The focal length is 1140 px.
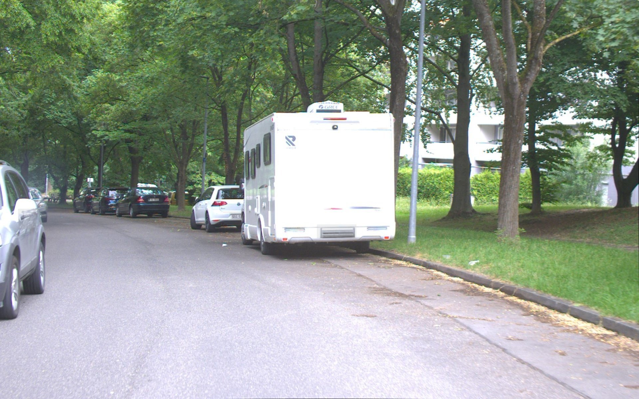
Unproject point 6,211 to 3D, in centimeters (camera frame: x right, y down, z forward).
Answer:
(-385, 19, 1411)

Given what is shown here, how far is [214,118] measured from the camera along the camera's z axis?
52.0 m

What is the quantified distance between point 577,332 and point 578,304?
1.51 meters

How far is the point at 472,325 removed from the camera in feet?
39.4

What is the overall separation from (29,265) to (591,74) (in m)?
21.2

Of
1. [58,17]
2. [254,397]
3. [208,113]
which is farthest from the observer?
[208,113]

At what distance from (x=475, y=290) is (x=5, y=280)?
6.58 metres

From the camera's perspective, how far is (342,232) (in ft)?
70.1

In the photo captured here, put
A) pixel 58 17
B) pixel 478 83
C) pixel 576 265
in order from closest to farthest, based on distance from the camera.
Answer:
pixel 576 265, pixel 58 17, pixel 478 83

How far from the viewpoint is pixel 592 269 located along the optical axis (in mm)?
16523

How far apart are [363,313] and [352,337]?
213 cm

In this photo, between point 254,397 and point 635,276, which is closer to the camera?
point 254,397

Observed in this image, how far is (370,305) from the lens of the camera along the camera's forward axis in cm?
1401

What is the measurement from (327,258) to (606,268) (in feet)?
23.2

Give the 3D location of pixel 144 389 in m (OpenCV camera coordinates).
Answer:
(-1.27, 1.42, 8.38)

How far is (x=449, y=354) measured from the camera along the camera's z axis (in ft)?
32.9

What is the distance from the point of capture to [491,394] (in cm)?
813

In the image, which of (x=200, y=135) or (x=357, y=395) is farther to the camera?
(x=200, y=135)

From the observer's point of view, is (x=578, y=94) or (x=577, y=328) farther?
(x=578, y=94)

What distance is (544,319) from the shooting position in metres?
12.5

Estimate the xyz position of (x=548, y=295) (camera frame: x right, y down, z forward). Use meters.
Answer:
(2.85, 1.22, 14.02)

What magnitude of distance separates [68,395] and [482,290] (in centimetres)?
858

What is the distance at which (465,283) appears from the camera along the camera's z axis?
16.9m
